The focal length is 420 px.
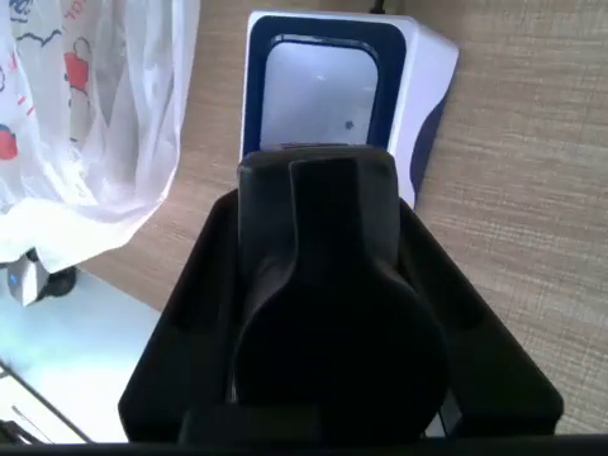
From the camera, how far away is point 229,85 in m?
0.297

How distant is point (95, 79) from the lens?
1.211ft

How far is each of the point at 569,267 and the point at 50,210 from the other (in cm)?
33.3

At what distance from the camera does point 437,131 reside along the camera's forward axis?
225 mm

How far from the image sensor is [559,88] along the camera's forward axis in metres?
0.196

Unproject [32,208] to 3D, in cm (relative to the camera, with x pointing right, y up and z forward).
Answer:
(-20.4, 1.5, 28.9)

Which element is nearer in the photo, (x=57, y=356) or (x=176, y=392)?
(x=176, y=392)

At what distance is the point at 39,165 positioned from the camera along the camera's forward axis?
328mm

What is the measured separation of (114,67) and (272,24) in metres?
0.236

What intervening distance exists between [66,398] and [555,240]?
250.6 centimetres

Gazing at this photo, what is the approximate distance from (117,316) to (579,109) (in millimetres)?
1887

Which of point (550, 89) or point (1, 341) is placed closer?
point (550, 89)

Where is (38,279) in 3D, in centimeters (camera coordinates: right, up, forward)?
(-118.3, -22.9, 172.5)

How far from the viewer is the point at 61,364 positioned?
207.6 centimetres

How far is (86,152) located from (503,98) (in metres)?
0.356

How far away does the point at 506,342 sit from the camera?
0.080 metres

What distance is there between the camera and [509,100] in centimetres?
20.7

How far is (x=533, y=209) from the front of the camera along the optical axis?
20.7 cm

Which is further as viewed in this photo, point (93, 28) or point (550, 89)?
point (93, 28)

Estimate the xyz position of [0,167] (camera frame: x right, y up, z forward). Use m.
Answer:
(-0.241, 0.048, 0.304)

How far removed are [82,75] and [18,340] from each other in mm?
2630

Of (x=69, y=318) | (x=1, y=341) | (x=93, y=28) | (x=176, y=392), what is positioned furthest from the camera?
(x=1, y=341)

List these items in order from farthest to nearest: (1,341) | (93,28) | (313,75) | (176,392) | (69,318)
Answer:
1. (1,341)
2. (69,318)
3. (93,28)
4. (313,75)
5. (176,392)
